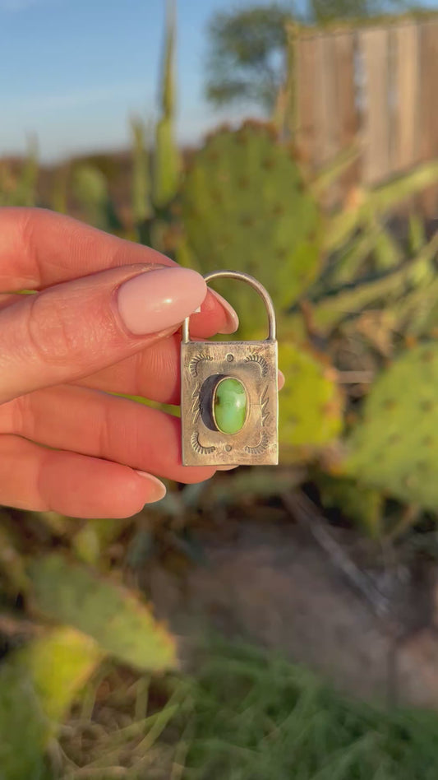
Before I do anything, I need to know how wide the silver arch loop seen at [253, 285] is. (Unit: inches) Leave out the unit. 0.6
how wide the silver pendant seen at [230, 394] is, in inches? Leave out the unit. 0.7
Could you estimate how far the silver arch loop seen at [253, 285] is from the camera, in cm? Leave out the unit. 19.7
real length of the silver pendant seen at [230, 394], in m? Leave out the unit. 0.034
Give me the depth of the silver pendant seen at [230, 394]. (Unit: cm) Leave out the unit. 19.0
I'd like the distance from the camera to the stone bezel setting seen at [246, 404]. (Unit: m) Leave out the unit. 0.193
